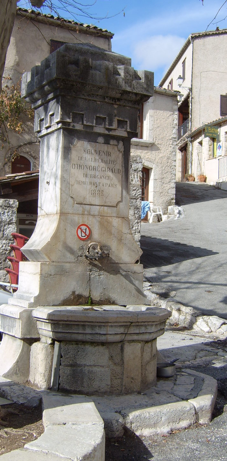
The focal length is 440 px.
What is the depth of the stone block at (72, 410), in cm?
285.2
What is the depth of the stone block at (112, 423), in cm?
309.4
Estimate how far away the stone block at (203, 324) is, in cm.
723.4
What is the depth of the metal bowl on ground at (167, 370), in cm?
412.1
